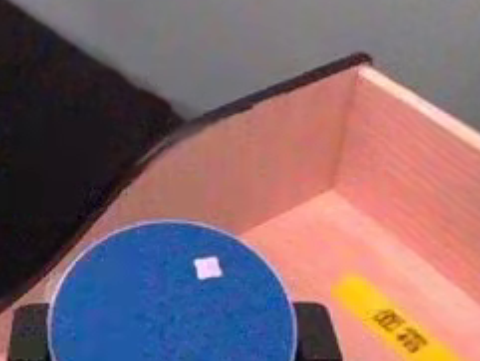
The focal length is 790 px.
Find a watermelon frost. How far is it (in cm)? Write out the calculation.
Location: (172, 328)
Edge pixels: (53, 359), (296, 351)
Span in the image = sqrt((296 - 53)^2 + (359 - 351)^2) = 243 px
Actual span: about 4.4 cm
Distance = focal length * actual span / span in the image = 790 * 4.4 / 243 = 14.3 cm
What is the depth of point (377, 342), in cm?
23.7
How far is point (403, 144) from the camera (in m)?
0.256
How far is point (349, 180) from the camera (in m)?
0.284
